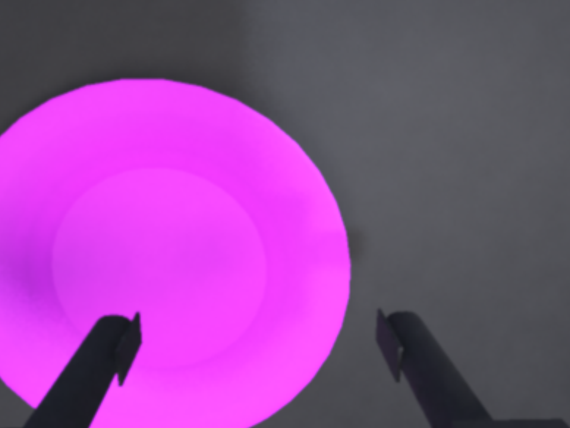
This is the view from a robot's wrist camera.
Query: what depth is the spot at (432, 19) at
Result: 9.7 in.
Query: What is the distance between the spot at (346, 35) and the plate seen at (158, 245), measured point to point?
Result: 5.9 in.
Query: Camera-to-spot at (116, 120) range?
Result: 9.2 in.
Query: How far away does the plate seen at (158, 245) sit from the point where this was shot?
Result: 10.3 in.
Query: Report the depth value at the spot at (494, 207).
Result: 10.8 in.
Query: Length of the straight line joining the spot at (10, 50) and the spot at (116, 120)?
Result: 2.5 in.
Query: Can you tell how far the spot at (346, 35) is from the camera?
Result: 9.7 in.
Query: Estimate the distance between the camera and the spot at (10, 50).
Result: 9.2 in.
